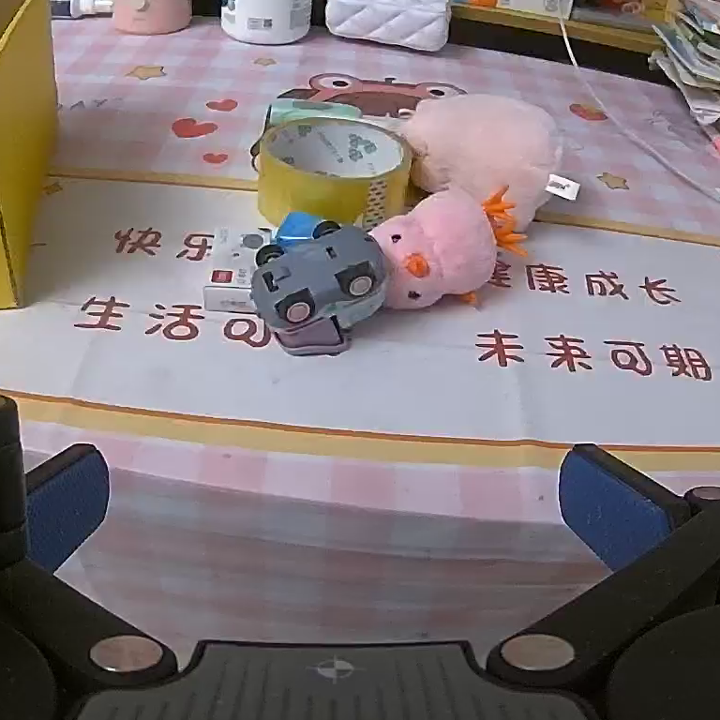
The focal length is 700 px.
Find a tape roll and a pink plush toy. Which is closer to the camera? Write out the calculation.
Tape roll: at (321, 183), depth ≈ 37.8 cm
Pink plush toy: at (441, 247), depth ≈ 33.7 cm
Comparison: 33.7 < 37.8
Answer: pink plush toy
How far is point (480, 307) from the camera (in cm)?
36.3
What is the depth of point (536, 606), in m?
0.278
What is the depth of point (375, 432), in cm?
29.2
